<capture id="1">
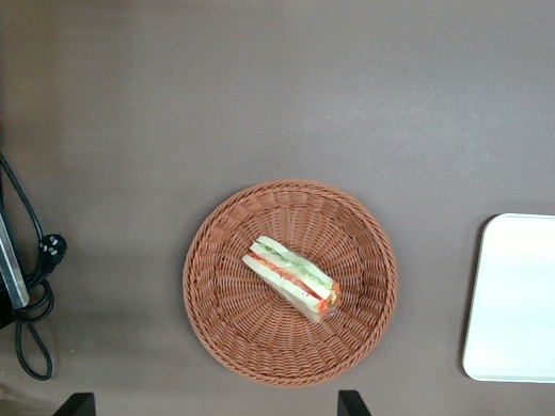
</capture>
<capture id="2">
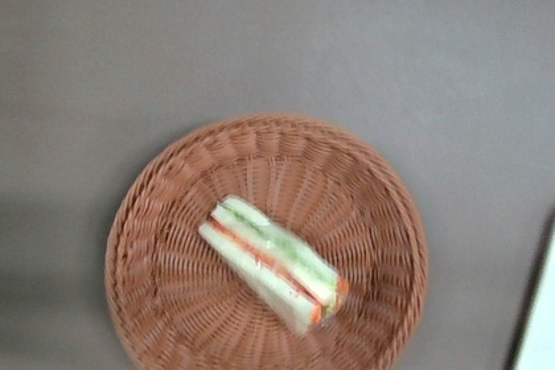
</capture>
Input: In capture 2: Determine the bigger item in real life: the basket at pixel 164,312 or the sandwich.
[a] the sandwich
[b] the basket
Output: b
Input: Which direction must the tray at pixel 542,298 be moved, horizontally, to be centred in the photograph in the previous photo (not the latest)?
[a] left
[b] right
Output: a
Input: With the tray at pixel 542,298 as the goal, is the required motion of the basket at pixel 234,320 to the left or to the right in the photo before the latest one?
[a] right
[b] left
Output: a
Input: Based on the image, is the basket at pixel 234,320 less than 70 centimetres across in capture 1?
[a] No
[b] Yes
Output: b
